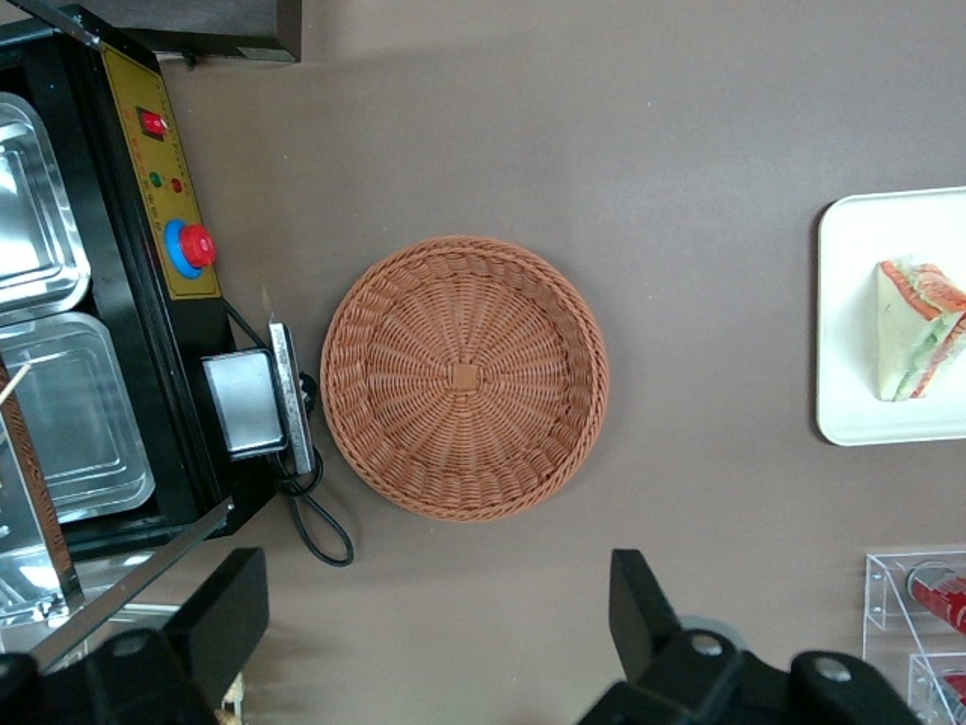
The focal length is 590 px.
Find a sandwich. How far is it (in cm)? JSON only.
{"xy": [919, 328], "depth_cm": 54.9}
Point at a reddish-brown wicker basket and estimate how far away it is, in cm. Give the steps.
Pixel: (467, 376)
Opposite edges: (322, 379), (607, 379)
Size in pixels = 607 - 322 = 285 px
True size ≈ 28.8 cm
Depth = focal length * true size / size in pixels = 590 * 28.8 / 285 = 59.6 cm
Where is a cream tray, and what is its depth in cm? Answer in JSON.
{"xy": [846, 331], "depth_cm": 62.1}
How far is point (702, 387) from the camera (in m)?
0.639
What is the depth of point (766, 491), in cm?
65.5
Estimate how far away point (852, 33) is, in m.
0.577
